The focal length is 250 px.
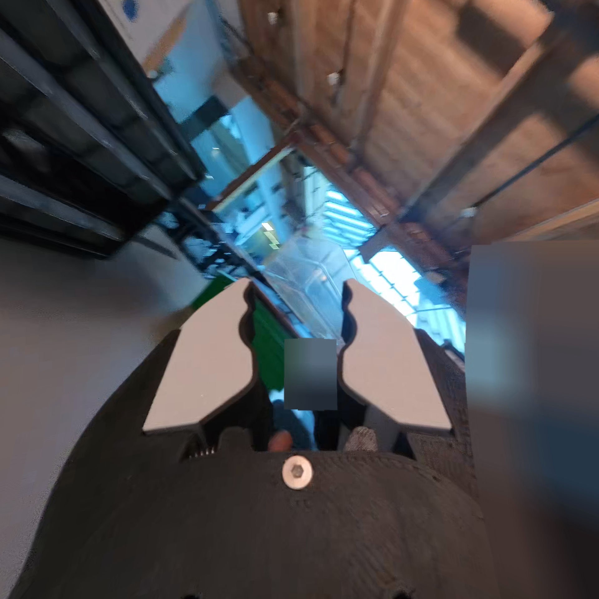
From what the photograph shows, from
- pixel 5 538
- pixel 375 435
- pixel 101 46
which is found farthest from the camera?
pixel 101 46

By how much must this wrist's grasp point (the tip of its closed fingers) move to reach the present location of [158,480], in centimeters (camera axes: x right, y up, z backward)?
(-2.7, -4.4, 9.5)

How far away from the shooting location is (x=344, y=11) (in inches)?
110.90

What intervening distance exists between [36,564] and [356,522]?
2.12 inches

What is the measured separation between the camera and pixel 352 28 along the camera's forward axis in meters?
2.878

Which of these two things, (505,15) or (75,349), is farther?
(505,15)

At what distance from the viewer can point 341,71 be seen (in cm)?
338.0

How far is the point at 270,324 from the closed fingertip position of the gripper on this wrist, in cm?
43.3

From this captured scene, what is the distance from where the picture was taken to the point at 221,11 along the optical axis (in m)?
3.958

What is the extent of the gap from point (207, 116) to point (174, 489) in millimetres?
6392

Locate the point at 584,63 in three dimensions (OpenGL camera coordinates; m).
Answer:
(1.927, 1.600, -1.701)

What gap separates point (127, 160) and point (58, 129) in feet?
0.197

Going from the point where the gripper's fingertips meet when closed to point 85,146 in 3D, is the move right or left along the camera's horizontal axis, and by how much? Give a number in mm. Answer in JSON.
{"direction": "left", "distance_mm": 211}

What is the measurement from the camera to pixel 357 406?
0.068 m

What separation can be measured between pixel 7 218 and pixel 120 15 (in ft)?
1.066

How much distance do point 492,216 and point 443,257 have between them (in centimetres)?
118.4

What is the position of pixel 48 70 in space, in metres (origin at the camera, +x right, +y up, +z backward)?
(-0.190, 0.173, -0.190)

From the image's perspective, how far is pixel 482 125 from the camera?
7.483 ft

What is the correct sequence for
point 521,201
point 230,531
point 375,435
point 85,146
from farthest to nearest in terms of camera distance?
point 521,201 > point 85,146 > point 375,435 > point 230,531

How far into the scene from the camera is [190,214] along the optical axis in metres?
2.685

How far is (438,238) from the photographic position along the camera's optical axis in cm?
426.2

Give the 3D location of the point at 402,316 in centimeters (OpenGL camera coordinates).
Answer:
(4.0, -0.7, -9.8)

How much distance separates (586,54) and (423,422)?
9.750ft

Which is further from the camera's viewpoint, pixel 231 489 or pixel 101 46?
pixel 101 46

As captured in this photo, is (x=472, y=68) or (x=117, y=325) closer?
(x=117, y=325)

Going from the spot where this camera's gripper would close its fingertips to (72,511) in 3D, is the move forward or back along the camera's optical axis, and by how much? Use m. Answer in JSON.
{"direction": "back", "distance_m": 0.096}

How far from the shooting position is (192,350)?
8.3 centimetres
